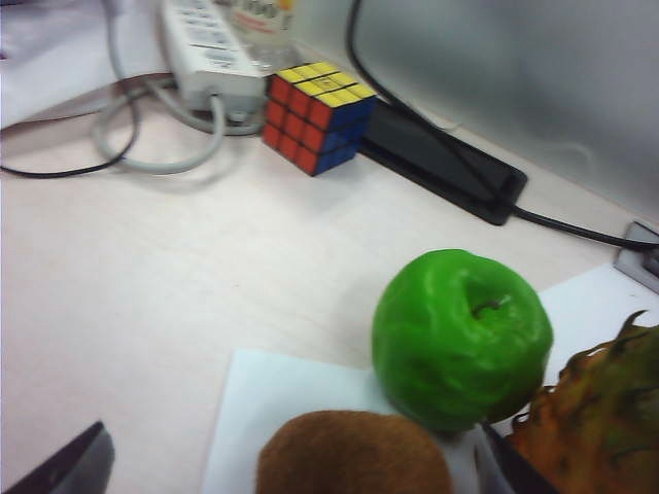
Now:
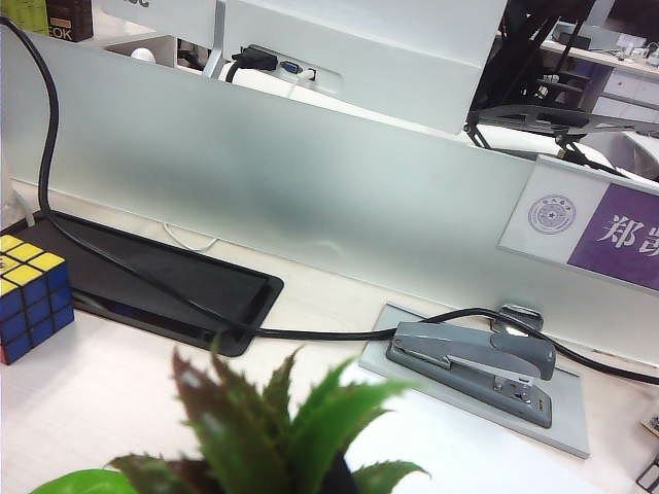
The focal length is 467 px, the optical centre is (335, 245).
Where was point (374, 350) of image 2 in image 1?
[630, 257]
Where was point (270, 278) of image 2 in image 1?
[514, 169]
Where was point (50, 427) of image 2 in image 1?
[357, 233]
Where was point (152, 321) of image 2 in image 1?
[420, 176]
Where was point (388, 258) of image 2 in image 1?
[645, 177]
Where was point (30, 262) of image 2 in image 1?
[348, 88]
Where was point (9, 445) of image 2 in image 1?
[328, 236]
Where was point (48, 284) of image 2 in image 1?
[360, 112]
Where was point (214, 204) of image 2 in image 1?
[467, 87]
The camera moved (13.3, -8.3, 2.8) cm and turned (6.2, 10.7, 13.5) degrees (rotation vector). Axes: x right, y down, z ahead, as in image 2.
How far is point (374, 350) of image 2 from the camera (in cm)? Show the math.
In image 1: (630, 257)
Lens distortion: small
Without the rotation = (630, 257) rotated by (-6.2, -10.7, -13.5) degrees = (521, 251)
Disparity in x = 521 − 374 = 147 px
Pixels from centre = 521 − 335 = 186 px
Depth = (focal length × move right − pixels from centre × move ahead) / disparity = (467 × 13.3 − 186 × 2.8) / 147 = (6211.1 − 520.8) / 147 = 5690.3 / 147 = 38.7 cm
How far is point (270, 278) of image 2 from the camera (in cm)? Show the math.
In image 1: (514, 169)
Lens distortion: small
Without the rotation = (514, 169) rotated by (-6.2, -10.7, -13.5) degrees = (403, 195)
Disparity in x = 403 − 270 = 133 px
Pixels from centre = 403 − 335 = 68 px
Depth = (focal length × move right − pixels from centre × move ahead) / disparity = (467 × 13.3 − 68 × 2.8) / 133 = (6211.1 − 190.4) / 133 = 6020.7 / 133 = 45.3 cm
